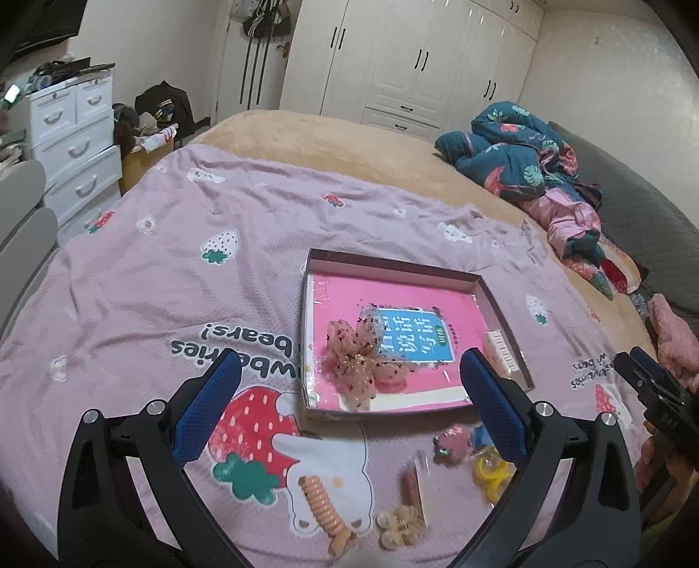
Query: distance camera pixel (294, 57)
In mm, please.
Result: about 1761 mm
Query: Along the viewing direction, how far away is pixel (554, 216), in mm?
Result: about 861 mm
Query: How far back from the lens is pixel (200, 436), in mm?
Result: about 68 mm
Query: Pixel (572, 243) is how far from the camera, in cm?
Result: about 69.4 cm
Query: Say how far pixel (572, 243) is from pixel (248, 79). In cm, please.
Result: about 326.4 cm
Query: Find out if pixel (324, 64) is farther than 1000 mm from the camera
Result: yes
